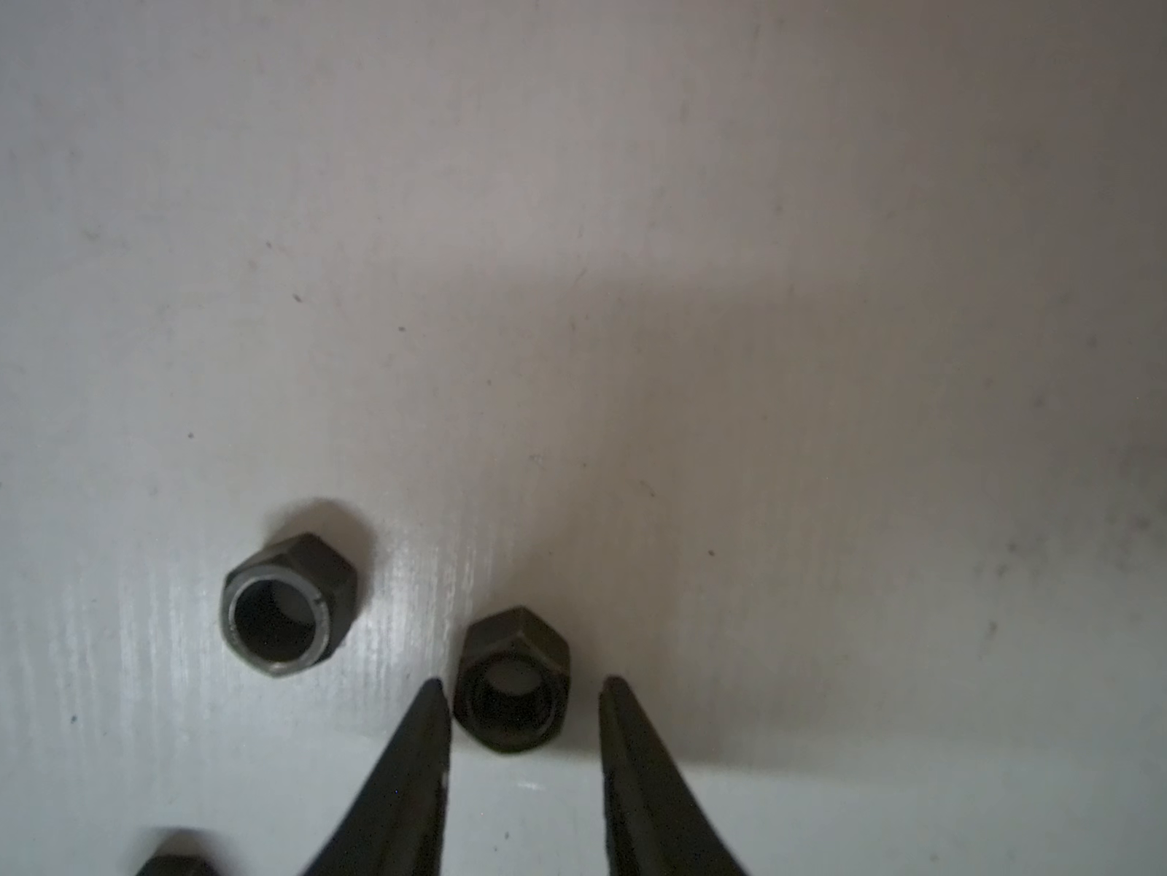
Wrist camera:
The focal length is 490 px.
> What does the black nut at <516, 658> measure across?
(A) 0.021 m (B) 0.044 m
A
